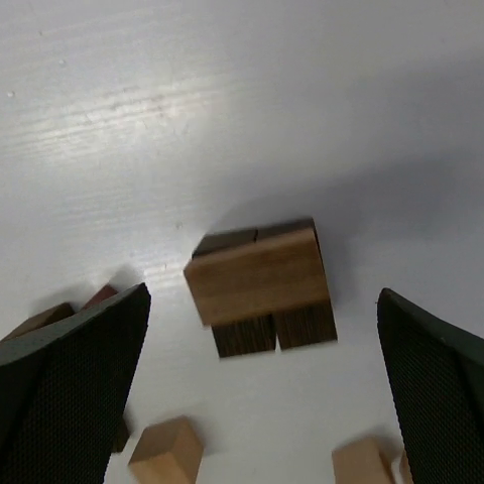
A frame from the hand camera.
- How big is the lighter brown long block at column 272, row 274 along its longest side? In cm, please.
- roughly 5.8 cm
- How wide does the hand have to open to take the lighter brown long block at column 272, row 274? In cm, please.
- roughly 3.1 cm
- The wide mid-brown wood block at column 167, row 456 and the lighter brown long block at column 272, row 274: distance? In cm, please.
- roughly 13.5 cm
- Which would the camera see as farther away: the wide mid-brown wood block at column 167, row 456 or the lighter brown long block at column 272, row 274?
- the wide mid-brown wood block
